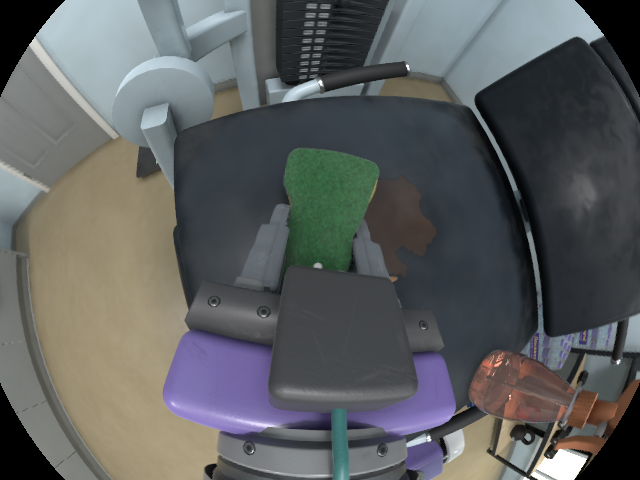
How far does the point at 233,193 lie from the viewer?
167 millimetres

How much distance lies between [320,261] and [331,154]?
0.073m

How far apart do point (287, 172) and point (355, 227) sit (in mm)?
61

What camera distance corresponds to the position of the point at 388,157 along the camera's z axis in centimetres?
19.4

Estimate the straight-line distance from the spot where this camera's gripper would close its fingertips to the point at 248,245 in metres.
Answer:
0.058

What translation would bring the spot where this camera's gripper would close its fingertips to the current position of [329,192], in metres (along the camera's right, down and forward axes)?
(0.007, -0.020, -0.024)

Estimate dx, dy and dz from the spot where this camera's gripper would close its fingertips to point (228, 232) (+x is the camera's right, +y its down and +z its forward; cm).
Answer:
(-7.4, 0.4, 0.4)

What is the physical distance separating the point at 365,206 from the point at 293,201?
0.158 feet

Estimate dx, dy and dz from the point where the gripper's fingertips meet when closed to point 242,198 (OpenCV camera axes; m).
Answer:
(-0.065, -0.025, 0.010)

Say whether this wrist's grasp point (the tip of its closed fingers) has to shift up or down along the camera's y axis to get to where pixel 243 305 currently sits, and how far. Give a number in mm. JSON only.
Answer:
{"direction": "down", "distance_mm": 32}

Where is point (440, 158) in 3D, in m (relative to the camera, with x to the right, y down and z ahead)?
(0.141, -0.095, 0.206)

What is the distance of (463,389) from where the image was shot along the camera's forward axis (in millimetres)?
164

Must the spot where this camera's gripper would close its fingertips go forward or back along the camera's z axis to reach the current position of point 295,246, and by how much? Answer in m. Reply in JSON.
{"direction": "back", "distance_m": 0.021}

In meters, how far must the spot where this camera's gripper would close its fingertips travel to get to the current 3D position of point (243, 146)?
0.106

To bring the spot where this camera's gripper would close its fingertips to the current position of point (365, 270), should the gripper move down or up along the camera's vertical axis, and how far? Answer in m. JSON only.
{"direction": "down", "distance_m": 0.026}

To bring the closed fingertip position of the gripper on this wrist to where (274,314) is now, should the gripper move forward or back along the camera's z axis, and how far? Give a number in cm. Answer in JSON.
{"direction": "back", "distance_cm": 9.2}

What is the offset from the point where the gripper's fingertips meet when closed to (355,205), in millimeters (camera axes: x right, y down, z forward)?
(23, -11, -28)

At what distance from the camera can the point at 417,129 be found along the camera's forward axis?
0.690 feet

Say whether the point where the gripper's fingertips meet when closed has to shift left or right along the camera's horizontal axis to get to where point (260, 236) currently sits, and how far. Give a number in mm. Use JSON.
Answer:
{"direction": "left", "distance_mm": 31}

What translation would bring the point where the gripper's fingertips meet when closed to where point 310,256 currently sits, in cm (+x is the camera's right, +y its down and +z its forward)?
(-0.5, 2.1, -2.5)
